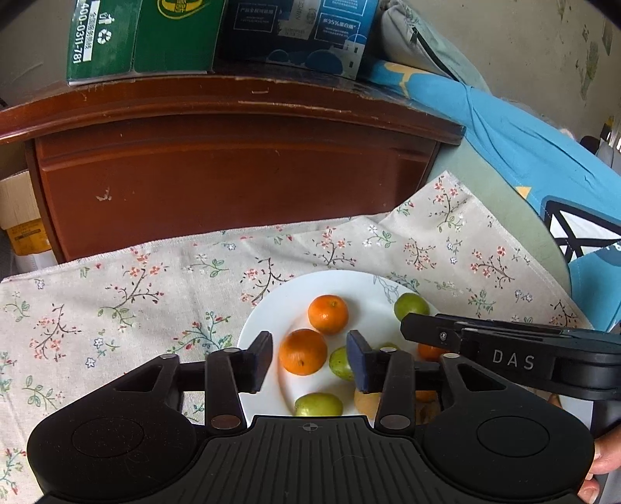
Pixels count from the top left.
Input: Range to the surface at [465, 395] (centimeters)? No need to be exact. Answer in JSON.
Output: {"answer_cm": 7}
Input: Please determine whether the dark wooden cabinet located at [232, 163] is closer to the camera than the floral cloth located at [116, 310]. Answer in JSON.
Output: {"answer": false}
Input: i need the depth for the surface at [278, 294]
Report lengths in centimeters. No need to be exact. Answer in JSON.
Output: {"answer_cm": 24}
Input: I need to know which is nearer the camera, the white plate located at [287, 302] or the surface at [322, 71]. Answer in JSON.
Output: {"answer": "white plate located at [287, 302]"}
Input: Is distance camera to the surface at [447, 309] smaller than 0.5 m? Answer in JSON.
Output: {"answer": true}
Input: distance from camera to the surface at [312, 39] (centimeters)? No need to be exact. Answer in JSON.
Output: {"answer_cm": 35}
